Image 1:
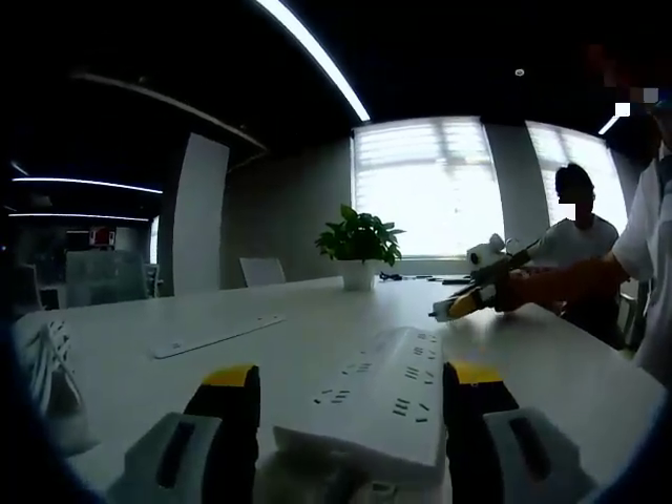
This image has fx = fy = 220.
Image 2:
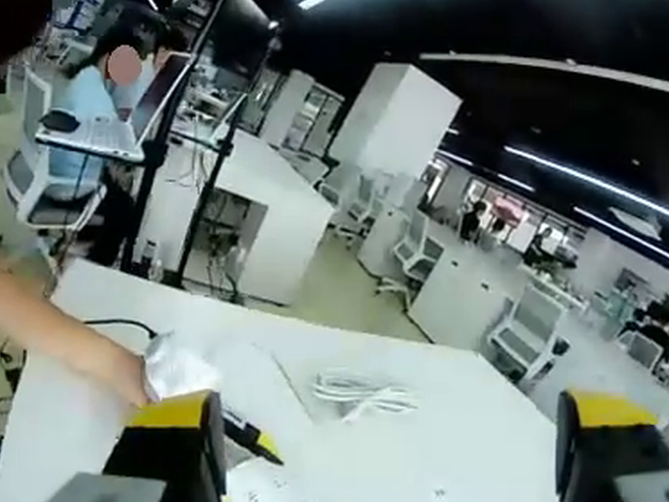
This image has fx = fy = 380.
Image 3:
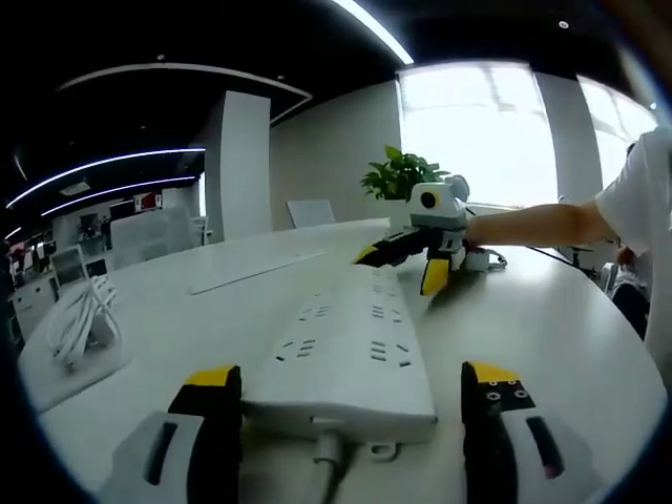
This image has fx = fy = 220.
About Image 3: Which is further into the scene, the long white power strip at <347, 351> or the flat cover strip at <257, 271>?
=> As for the long white power strip at <347, 351> and the flat cover strip at <257, 271>, the farther away is the flat cover strip.
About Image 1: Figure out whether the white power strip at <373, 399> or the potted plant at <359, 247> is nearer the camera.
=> Of the potted plant at <359, 247> and the white power strip at <373, 399>, the shallower in depth is the white power strip.
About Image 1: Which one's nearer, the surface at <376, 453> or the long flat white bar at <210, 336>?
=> Of the surface at <376, 453> and the long flat white bar at <210, 336>, the one in front from the camera's view is the surface at <376, 453>.
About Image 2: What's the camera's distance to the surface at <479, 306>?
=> The surface at <479, 306> is at a depth of 2724 millimeters.
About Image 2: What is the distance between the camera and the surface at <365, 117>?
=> The range from the camera to the surface at <365, 117> is 5000 millimeters.
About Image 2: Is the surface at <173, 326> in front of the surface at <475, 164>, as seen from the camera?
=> Yes
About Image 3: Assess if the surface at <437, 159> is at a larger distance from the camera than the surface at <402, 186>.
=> Yes
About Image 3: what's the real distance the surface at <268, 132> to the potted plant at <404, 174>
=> The 3D distance between the surface at <268, 132> and the potted plant at <404, 174> comes to 2530 millimeters.
